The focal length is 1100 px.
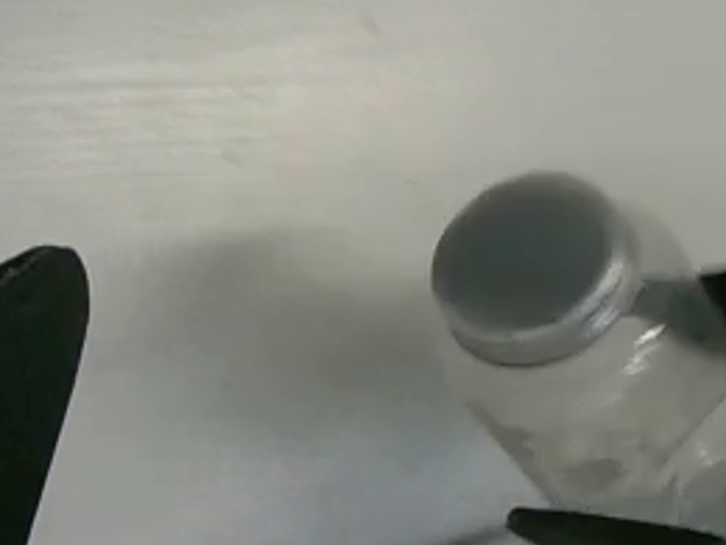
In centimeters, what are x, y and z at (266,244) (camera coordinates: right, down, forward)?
(-3.5, -1.1, 40.6)

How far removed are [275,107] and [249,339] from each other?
0.280ft

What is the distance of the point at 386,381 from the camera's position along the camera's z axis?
1.413 feet

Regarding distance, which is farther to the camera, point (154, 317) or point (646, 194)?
point (646, 194)

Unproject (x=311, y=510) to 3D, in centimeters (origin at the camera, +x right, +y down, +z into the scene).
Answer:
(-1.8, 8.7, 41.9)

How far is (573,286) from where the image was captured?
266mm

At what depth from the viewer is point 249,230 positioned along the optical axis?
1.324ft

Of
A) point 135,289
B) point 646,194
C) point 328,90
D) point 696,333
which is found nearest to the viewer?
point 696,333

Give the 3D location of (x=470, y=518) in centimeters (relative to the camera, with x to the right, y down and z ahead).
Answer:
(4.4, 9.8, 45.0)

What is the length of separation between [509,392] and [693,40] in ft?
0.922

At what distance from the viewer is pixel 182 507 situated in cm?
39.7

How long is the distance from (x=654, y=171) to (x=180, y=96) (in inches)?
8.71

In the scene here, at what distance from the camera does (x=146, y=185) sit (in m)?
0.386

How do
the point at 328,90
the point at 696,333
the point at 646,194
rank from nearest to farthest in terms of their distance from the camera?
the point at 696,333 → the point at 328,90 → the point at 646,194

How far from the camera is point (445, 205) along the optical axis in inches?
17.30

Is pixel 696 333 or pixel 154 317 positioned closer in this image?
pixel 696 333

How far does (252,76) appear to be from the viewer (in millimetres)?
401

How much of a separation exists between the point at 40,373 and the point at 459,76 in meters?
0.322

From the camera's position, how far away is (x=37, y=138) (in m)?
0.369

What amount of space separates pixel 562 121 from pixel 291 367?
0.158 meters

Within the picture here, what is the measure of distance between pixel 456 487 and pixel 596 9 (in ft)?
0.699

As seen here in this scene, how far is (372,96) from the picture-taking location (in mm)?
423
